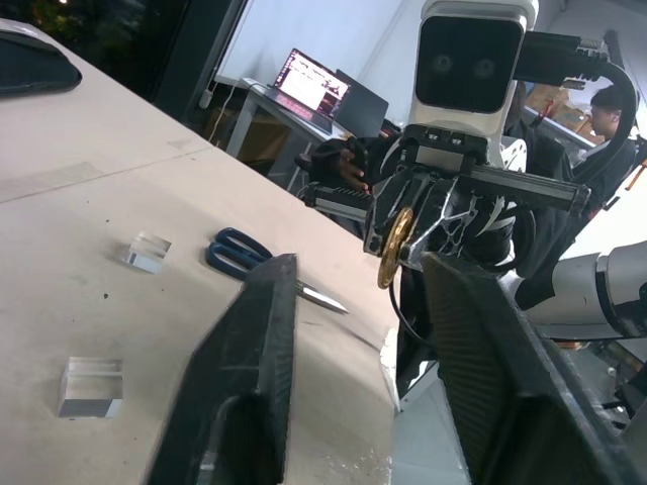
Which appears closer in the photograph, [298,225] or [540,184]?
[540,184]

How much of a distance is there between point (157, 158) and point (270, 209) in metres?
0.168

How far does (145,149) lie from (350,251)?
1.069 feet

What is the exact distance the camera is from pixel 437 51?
6.54 inches

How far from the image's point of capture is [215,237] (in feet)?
1.466

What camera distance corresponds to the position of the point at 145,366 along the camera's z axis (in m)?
0.268

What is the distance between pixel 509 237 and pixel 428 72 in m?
0.167

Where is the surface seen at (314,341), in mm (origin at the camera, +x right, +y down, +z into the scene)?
(-9, 95, 393)

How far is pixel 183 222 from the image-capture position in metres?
0.438

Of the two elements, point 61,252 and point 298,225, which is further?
point 298,225

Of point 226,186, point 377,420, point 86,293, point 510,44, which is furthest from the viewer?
point 226,186

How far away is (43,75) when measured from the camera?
48.3 centimetres

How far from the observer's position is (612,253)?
327mm

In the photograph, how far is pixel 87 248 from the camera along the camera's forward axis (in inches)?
12.96

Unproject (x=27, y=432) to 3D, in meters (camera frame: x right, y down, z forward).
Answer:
(-0.151, 0.097, 0.201)

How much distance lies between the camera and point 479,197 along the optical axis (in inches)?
7.15

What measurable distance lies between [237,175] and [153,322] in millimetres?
365
